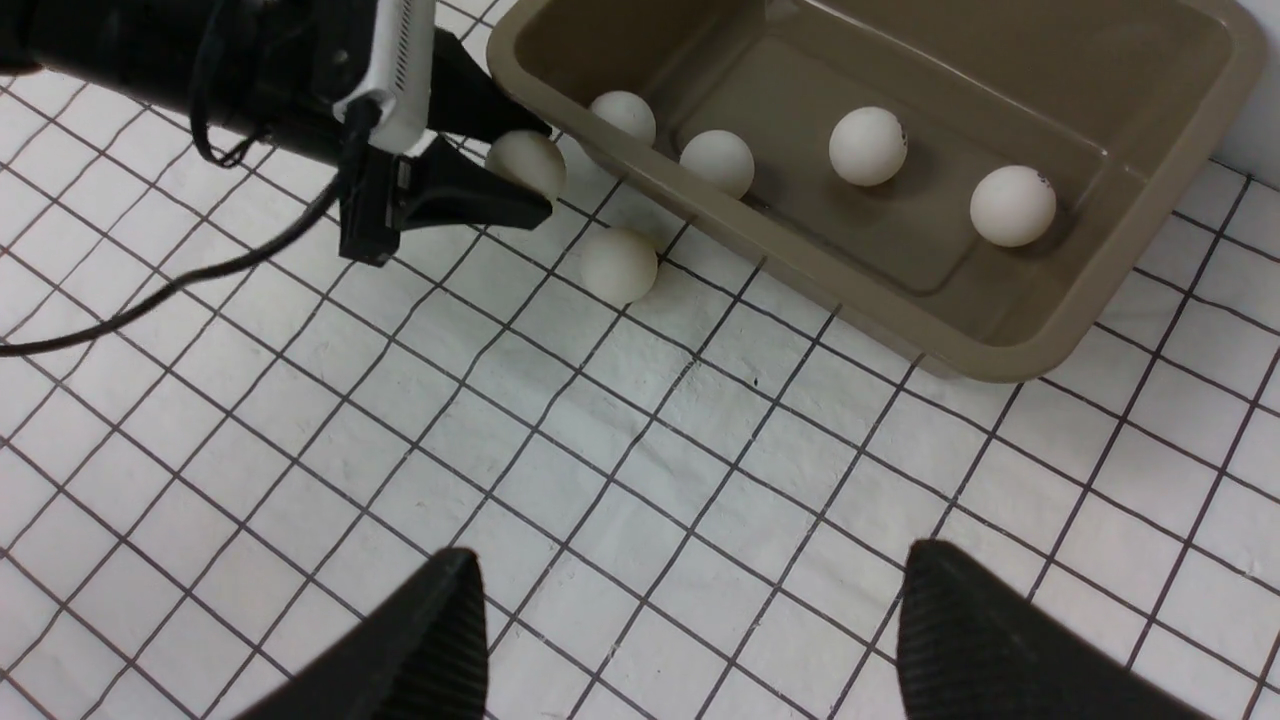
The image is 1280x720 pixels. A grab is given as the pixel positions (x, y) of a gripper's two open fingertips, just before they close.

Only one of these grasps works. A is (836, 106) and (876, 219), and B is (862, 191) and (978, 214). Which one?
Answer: A

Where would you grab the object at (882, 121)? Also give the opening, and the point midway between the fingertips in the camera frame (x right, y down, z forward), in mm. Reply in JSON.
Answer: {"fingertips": [[808, 150], [921, 169]], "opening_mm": 61, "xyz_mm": [111, -117, 492]}

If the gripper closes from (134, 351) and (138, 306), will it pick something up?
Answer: No

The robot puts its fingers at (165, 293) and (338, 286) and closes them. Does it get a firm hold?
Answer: No

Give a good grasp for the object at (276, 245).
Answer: [[231, 293], [245, 246]]

